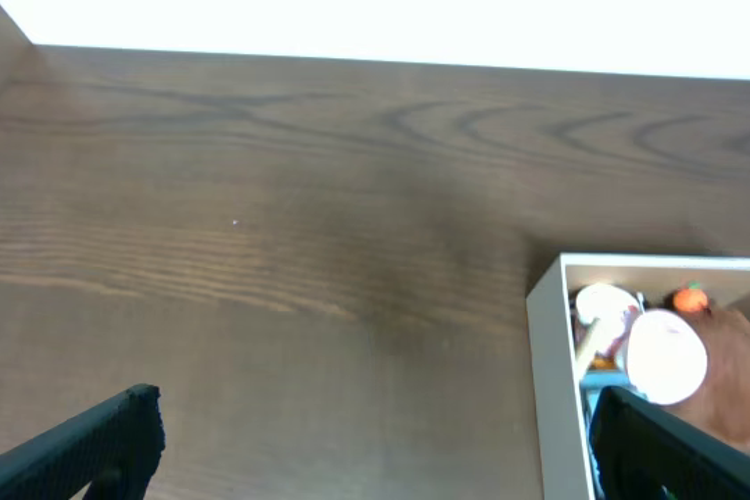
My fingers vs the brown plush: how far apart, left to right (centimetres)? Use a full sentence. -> To be in line with the brown plush, the fingertips should slide 26.6 cm right.
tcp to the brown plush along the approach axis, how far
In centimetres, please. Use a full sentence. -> Depth-wise, along the approach, the brown plush lies in front of the fingers by 16.5 cm.
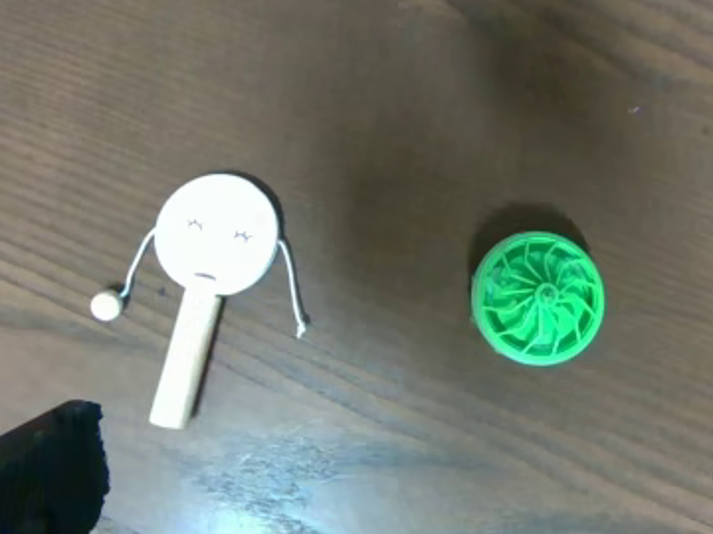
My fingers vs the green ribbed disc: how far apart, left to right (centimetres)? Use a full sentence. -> To be in line with the green ribbed disc, the fingertips should slide 5.3 cm right.
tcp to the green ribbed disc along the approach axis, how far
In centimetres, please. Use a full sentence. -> Depth-wise, along the approach, the green ribbed disc lies in front of the fingers by 14.2 cm.
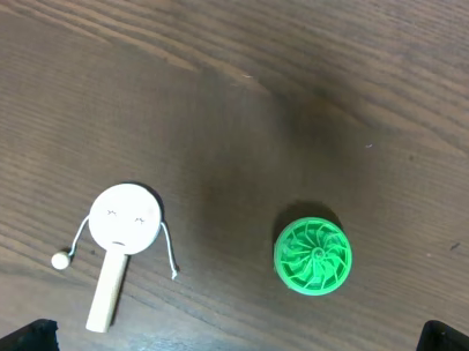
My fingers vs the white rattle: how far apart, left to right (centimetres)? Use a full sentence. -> To be in line with the white rattle, the fingertips should slide 7.4 cm left.
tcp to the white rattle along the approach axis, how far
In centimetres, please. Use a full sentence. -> Depth-wise, along the approach, the white rattle lies in front of the fingers by 16.5 cm.
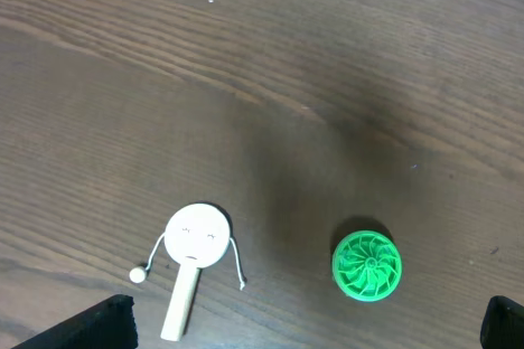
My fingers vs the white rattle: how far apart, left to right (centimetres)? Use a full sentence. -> To be in line with the white rattle, the fingertips should slide 8.2 cm left.
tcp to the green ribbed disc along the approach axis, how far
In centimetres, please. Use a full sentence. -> Depth-wise, along the approach, the green ribbed disc lies in front of the fingers by 14.3 cm.
